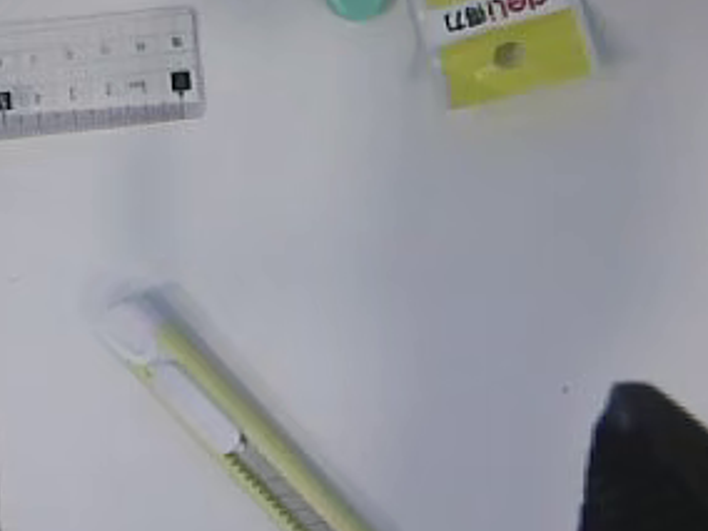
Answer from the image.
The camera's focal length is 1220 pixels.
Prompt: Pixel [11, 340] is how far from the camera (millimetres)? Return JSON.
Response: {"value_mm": 337}

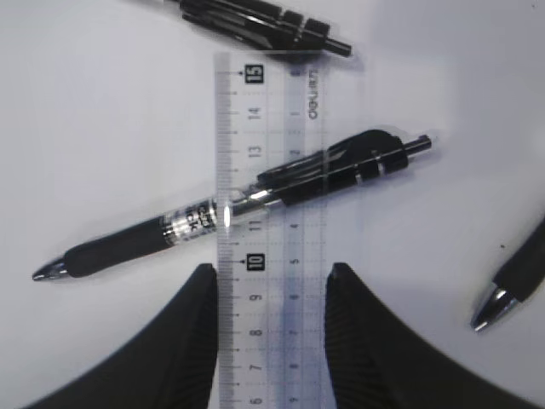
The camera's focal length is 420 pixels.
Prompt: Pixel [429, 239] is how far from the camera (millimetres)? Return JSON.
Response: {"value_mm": 146}

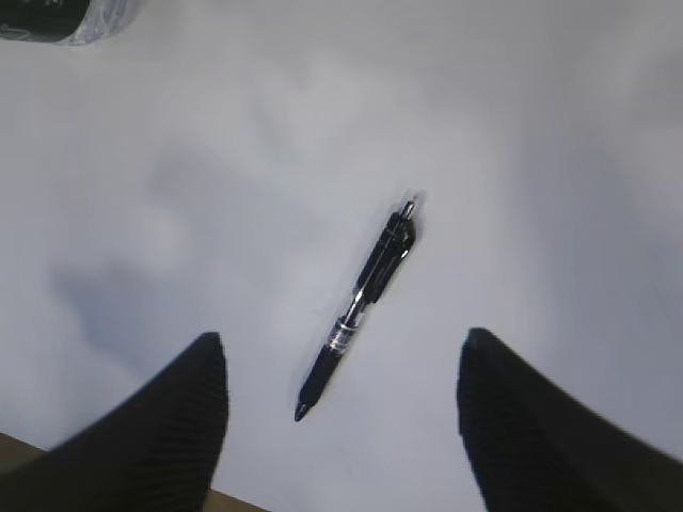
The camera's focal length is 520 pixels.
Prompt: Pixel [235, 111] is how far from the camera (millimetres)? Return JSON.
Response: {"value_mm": 278}

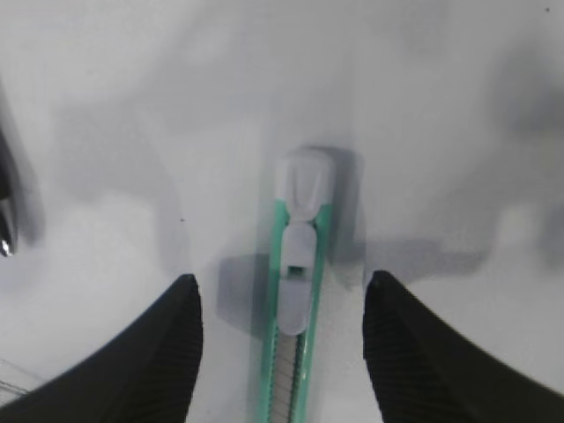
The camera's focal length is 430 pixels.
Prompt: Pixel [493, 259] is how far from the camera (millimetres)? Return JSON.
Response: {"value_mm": 128}

